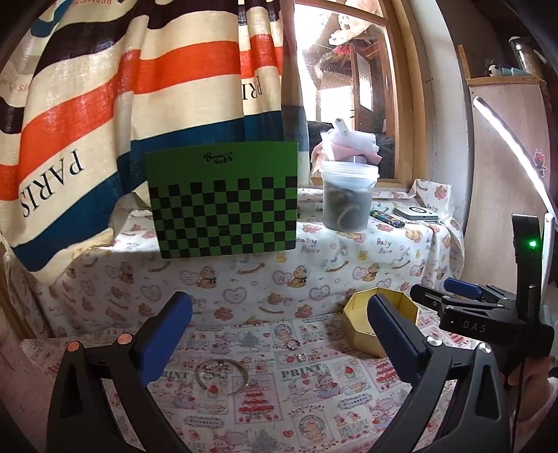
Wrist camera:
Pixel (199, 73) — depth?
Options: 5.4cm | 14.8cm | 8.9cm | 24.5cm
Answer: 24.5cm
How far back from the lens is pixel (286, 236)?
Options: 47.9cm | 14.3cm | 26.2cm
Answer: 26.2cm
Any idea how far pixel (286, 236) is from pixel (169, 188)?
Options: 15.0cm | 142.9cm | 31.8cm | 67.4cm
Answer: 15.0cm
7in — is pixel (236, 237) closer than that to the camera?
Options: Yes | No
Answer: No
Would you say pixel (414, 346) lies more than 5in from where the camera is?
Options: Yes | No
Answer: No
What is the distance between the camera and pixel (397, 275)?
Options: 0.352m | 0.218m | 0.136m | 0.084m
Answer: 0.352m
